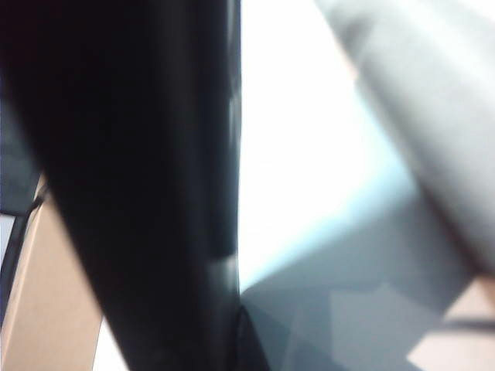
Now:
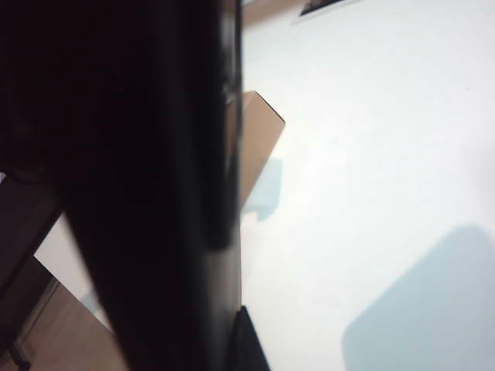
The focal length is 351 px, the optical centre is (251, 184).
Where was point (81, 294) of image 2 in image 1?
out of view
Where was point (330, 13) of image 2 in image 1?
out of view
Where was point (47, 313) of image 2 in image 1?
out of view
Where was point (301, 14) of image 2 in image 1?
out of view
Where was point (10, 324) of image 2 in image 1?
out of view
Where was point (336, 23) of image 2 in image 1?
out of view
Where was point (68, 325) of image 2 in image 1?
out of view
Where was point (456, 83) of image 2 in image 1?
out of view
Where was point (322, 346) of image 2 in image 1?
out of view
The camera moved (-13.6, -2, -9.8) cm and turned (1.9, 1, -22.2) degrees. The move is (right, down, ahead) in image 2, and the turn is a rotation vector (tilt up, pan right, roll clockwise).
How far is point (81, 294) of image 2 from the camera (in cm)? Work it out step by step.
Match in image 1: out of view, so can't triangulate
Depth ~ 58.4 cm
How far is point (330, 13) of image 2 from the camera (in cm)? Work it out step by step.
Match in image 1: out of view, so can't triangulate
Depth ~ 55.8 cm
